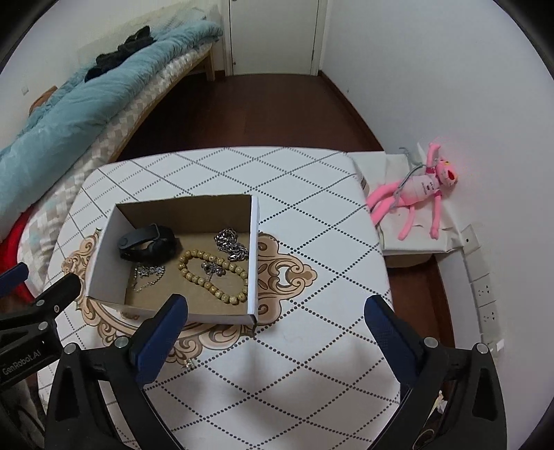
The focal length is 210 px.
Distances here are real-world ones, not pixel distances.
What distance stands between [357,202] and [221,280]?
0.704 ft

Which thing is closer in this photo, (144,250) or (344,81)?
(144,250)

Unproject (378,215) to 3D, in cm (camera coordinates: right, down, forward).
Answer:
(29.9, -5.7, 56.4)

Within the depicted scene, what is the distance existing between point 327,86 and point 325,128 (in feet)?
2.66

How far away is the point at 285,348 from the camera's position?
198 mm

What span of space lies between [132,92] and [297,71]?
1.78m

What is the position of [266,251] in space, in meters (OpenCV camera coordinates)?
(-0.010, 0.019, 0.251)

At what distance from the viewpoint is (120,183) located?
1.004ft

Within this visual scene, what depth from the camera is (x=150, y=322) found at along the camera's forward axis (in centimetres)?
7.6

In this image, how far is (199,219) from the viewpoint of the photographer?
234mm

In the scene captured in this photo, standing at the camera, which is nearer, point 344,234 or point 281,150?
point 344,234

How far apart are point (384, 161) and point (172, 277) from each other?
753mm

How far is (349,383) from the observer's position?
17.6cm

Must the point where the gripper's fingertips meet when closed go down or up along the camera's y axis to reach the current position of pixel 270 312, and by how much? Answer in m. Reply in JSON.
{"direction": "down", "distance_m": 0.045}

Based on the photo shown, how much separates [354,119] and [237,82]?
1085mm

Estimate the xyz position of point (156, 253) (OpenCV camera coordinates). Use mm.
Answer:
(-139, 21, 222)

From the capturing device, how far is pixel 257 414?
159 millimetres

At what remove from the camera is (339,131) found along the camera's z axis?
1.14 m

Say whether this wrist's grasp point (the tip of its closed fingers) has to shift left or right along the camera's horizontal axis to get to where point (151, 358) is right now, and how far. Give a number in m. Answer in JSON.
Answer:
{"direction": "left", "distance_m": 0.050}

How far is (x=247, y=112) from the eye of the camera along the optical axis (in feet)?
3.94

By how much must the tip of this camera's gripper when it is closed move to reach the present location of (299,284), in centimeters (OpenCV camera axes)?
(2.6, 1.8, 10.4)

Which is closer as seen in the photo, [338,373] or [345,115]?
[338,373]

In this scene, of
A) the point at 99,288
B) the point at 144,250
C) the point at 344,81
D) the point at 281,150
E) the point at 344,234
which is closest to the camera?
the point at 99,288

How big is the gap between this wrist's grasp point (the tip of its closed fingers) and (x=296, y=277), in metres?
0.11

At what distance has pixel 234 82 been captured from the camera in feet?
4.96

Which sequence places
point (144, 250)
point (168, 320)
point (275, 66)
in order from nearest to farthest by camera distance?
1. point (168, 320)
2. point (144, 250)
3. point (275, 66)

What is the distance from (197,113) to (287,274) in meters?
1.40
